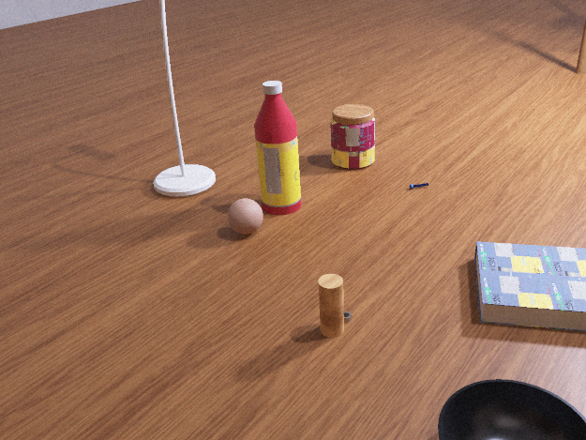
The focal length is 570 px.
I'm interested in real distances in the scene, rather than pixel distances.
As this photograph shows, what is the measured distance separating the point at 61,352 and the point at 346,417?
360 mm

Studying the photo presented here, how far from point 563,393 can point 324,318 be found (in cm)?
27.1

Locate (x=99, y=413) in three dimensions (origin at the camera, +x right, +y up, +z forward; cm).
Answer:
(-20.7, -20.7, 61.1)

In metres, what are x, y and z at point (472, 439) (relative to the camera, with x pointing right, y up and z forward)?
(0.172, -0.211, 0.540)

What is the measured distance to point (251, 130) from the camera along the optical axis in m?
1.317

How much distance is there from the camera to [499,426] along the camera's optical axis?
549 mm

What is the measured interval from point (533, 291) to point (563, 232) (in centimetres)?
21.6

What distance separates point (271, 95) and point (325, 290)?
362 mm

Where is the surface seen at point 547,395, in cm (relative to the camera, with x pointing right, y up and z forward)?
(24.1, -16.6, 53.2)

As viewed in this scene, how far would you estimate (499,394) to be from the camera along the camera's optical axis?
0.552 meters

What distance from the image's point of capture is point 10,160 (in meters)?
1.243

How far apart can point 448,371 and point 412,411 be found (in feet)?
0.240

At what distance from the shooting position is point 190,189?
1.036 metres

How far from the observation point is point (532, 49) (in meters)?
1.805

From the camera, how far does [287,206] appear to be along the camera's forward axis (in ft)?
3.142

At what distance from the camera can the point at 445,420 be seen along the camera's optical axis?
1.725 feet

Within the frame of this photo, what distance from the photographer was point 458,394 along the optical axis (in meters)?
0.537
